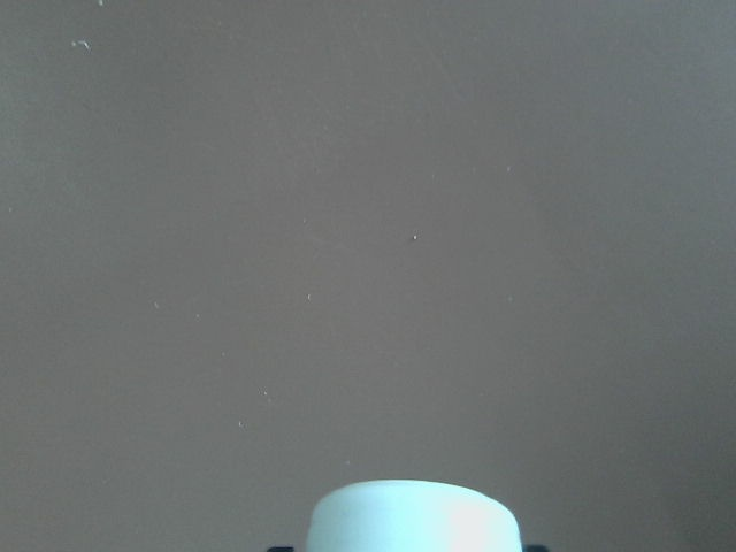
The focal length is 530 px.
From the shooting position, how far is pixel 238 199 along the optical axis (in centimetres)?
30.3

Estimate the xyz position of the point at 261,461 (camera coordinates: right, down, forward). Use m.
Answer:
(-0.064, 0.110, 0.322)

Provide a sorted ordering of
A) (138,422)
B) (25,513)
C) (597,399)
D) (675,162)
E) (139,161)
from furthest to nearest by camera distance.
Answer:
(25,513) > (138,422) > (139,161) > (597,399) > (675,162)

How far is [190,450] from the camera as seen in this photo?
1.077 feet

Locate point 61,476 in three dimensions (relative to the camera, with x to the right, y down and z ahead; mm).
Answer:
(-199, 128, 345)

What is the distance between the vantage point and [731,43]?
254mm

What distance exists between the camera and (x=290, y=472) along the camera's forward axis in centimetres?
32.0

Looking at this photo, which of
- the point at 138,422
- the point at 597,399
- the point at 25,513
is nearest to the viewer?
the point at 597,399

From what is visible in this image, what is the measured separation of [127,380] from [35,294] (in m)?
0.078

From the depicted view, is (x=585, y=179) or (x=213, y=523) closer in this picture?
(x=585, y=179)

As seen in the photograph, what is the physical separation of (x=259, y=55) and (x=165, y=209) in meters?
0.102

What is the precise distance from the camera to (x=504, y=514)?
131mm

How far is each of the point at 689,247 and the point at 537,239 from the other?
7.4cm

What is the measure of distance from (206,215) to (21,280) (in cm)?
13.0

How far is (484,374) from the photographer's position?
29.5 centimetres

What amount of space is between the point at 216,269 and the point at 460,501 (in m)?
0.223

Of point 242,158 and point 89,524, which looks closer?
point 242,158

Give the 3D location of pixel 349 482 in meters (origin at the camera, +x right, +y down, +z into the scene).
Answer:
(-0.012, 0.120, 0.315)

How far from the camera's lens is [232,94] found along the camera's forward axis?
0.967 ft

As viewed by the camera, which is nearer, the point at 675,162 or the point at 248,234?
the point at 675,162

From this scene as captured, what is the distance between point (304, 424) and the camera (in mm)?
315

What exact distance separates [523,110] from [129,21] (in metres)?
0.222

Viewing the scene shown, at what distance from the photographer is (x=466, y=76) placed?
275 mm
